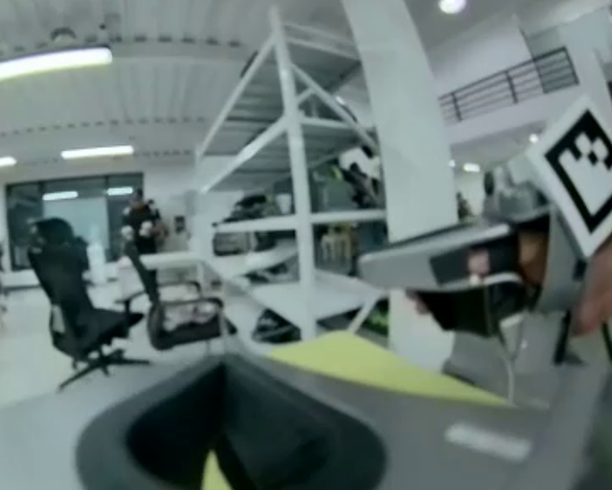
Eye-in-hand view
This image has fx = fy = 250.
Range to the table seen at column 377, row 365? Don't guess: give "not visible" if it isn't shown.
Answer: About 2.0 ft
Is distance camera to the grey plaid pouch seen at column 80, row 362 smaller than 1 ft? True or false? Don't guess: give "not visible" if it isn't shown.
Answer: not visible
